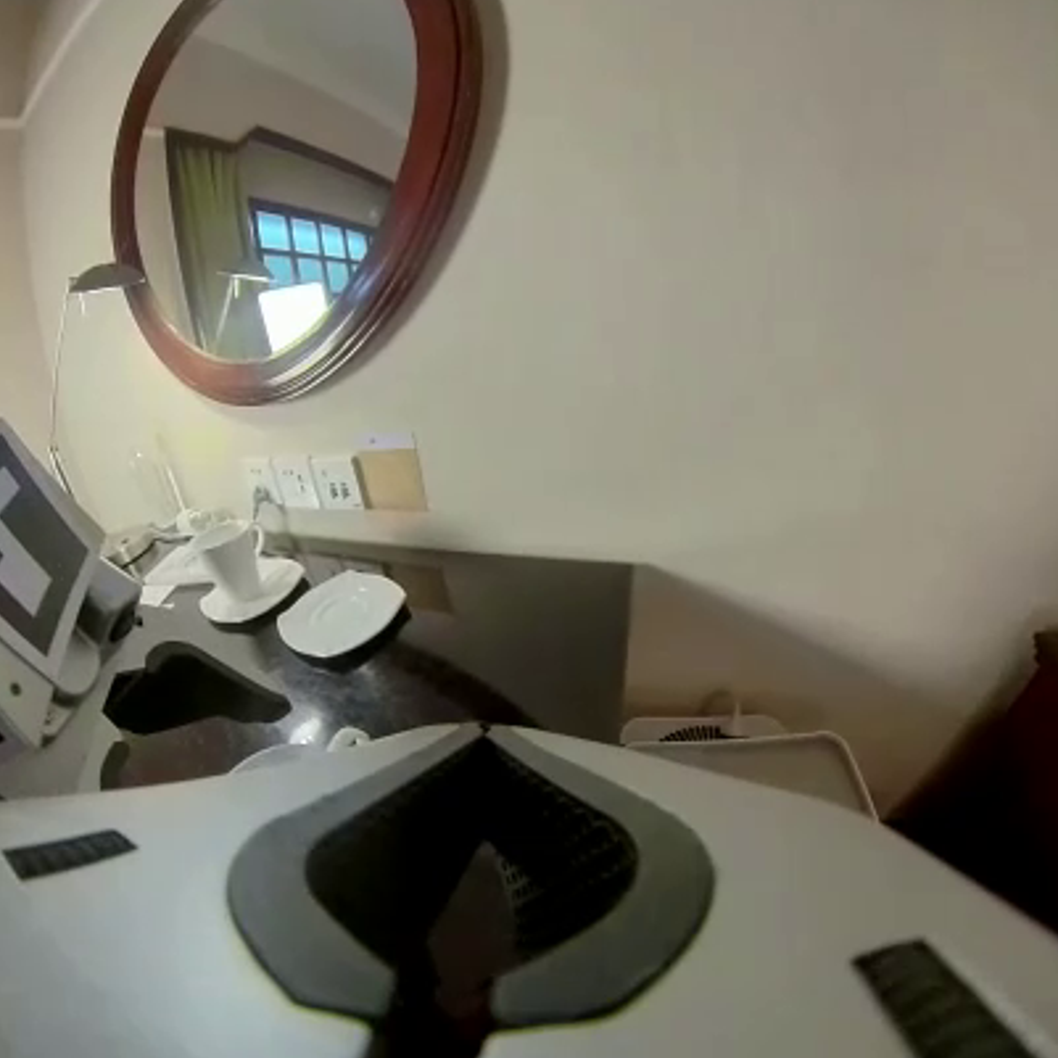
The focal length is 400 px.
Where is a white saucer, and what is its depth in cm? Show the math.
Pixel: (349, 608)
Edge pixels: (284, 642), (398, 585)
Size in the image = √((398 − 284)² + (642 − 585)²) = 127 px
True size ≈ 14.7 cm
Depth = focal length × true size ÷ size in the image = 400 × 14.7 ÷ 127 = 46.3 cm
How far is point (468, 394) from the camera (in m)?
0.464
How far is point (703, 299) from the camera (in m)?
0.329
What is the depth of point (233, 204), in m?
0.437
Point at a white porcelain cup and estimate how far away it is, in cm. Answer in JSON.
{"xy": [230, 547], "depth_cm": 44.8}
